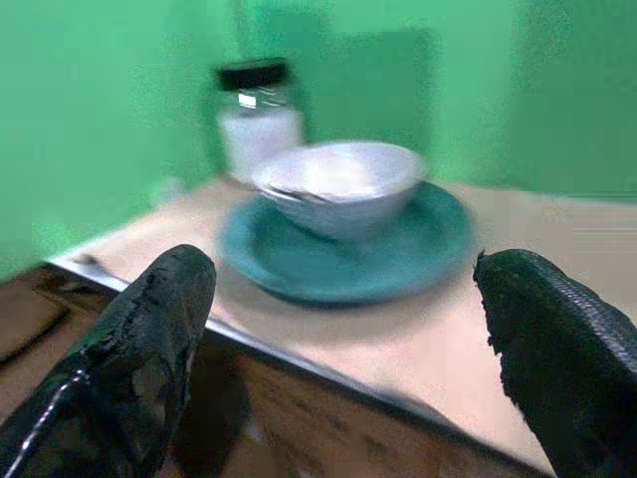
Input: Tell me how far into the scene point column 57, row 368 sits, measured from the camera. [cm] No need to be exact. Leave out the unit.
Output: 6
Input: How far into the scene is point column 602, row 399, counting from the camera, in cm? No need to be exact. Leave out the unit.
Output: 6
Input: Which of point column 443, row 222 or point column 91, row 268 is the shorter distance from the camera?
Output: point column 443, row 222
